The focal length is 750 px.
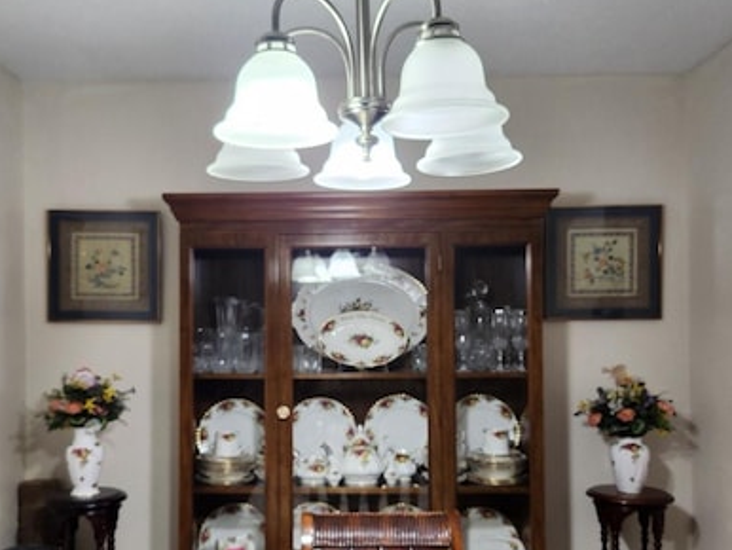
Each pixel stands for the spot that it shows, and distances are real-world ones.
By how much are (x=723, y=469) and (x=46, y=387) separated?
2.36m

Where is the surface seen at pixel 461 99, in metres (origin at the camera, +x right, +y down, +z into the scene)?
(0.13, -0.25, 1.08)

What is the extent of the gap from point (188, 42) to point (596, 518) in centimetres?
215

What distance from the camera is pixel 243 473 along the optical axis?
2401 millimetres

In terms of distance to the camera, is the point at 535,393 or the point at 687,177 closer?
the point at 535,393

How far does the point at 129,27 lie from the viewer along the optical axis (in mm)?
2220

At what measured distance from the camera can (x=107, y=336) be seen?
271 centimetres

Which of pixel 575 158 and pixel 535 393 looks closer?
pixel 535 393

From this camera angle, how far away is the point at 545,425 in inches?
104

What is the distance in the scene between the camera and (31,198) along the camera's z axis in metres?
2.72

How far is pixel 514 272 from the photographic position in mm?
2445

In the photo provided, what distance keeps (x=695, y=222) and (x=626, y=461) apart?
0.90 meters

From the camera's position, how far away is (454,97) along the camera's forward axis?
108 cm

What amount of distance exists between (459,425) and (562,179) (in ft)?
3.26

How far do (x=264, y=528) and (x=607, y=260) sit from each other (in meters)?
1.53

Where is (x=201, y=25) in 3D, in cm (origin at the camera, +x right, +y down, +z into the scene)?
(-48, -73, 222)

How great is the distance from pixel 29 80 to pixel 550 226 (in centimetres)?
197

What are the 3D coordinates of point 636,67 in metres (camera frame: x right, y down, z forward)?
(0.94, -0.72, 2.71)

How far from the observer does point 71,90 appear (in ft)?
9.02

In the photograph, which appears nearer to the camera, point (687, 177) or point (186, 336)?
point (186, 336)

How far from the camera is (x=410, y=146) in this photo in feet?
9.05
